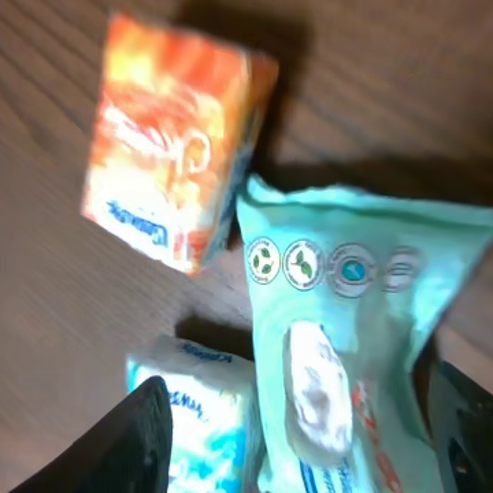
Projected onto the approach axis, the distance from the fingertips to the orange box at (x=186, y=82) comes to 2.6 inches.
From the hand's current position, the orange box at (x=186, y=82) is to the left.
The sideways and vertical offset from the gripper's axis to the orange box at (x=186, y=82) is 1.2 inches to the left and 2.4 inches up.
